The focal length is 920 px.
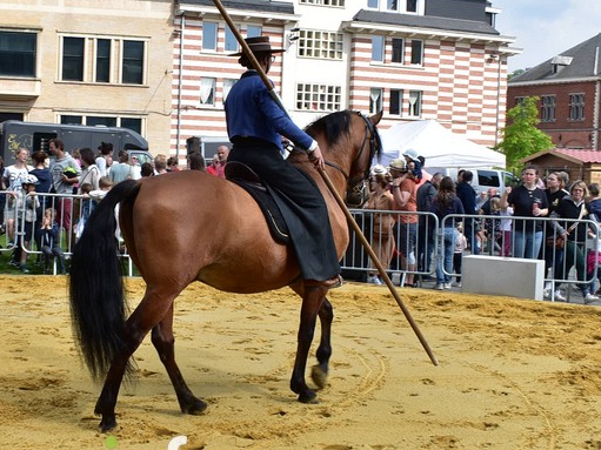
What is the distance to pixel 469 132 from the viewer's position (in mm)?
53778

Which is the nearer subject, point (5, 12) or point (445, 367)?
point (445, 367)

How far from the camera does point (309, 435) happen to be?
6691 mm

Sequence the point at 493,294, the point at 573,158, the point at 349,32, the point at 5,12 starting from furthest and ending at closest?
1. the point at 349,32
2. the point at 5,12
3. the point at 573,158
4. the point at 493,294

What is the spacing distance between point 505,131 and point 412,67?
24.6ft

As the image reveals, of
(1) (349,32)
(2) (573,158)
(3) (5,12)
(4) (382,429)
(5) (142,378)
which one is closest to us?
(4) (382,429)

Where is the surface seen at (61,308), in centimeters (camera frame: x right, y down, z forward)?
(-310, 109, 1168)

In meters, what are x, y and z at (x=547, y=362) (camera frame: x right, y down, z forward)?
(2.52, 1.42, 9.84)

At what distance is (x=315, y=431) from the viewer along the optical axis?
6.79m

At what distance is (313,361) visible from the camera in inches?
363

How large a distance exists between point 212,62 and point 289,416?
39679 mm

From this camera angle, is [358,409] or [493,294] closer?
[358,409]

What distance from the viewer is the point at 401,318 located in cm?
1227

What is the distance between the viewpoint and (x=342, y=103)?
5090 cm

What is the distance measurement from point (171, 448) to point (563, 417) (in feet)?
10.8

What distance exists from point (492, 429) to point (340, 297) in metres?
7.00

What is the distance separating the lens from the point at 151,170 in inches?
656

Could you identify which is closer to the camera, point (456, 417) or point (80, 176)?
point (456, 417)

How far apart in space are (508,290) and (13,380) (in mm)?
9138

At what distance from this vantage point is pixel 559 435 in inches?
279

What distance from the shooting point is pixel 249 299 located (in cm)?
1356

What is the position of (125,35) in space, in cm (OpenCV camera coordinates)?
(-831, -901, 4282)

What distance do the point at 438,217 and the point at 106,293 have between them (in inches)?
398
